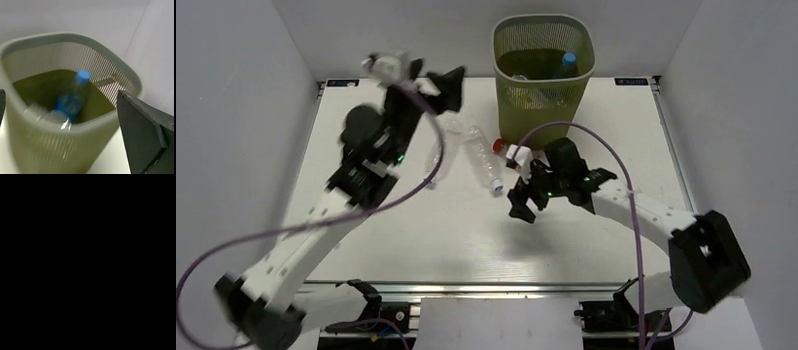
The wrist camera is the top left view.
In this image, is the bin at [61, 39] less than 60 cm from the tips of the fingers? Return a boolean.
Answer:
true
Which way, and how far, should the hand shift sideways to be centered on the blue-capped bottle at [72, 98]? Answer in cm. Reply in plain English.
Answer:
About 1.7 cm to the right, I think.
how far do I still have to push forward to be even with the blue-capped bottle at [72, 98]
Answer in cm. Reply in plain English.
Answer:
Still 20.2 cm.
